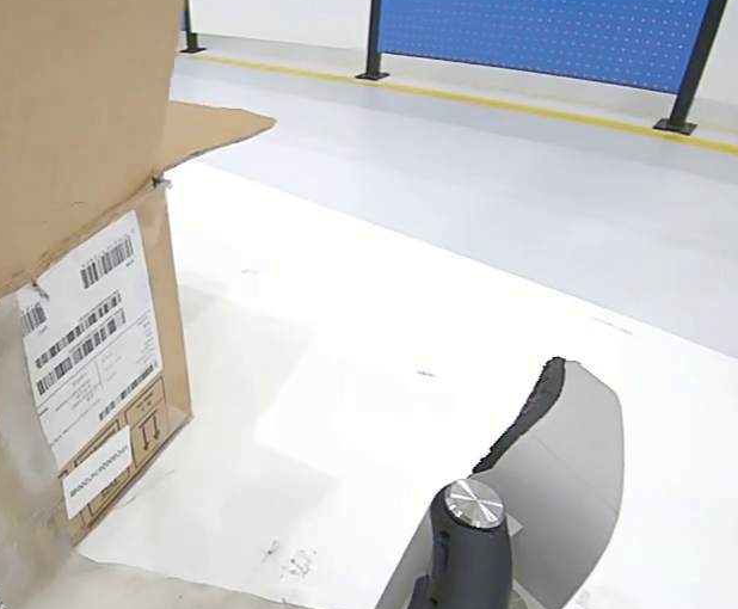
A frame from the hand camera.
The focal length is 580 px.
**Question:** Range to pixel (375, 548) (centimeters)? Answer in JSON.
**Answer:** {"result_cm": 29.3}

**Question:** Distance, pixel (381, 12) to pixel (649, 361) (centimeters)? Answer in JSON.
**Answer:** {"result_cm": 304.5}

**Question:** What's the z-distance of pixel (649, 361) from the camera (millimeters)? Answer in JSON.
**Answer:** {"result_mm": 435}

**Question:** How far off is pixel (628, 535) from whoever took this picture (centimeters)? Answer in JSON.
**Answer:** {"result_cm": 32.0}

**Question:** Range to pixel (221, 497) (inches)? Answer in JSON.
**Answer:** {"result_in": 11.9}

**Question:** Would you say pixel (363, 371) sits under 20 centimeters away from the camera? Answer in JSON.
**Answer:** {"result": false}

